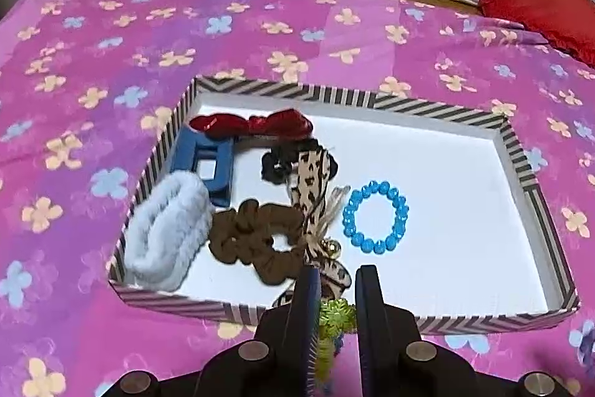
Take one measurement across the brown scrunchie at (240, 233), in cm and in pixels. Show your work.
True size ≈ 6.9 cm
Edges: (210, 232), (304, 250)
Apparent size = √((304 − 210)² + (250 − 232)²) = 96 px
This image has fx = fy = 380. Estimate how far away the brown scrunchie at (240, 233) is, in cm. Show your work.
Distance from the camera = focal length × true size ÷ apparent size = 380 × 6.9 ÷ 96 = 27.3 cm
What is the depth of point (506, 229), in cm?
32.2
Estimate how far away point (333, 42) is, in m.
0.506
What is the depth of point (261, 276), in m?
0.247
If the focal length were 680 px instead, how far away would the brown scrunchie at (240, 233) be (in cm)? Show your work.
Distance from the camera = focal length × true size ÷ apparent size = 680 × 6.9 ÷ 96 = 48.9 cm
